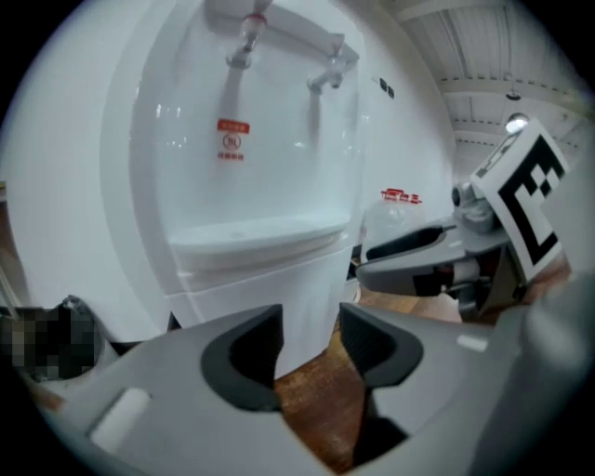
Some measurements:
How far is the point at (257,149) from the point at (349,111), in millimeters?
161 mm
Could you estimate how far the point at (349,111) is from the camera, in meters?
0.168 m
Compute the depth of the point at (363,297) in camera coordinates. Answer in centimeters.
58.9 cm
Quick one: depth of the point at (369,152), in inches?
29.8 in
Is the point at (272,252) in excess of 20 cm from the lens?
No
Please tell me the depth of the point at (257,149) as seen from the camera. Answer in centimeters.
14.0 cm
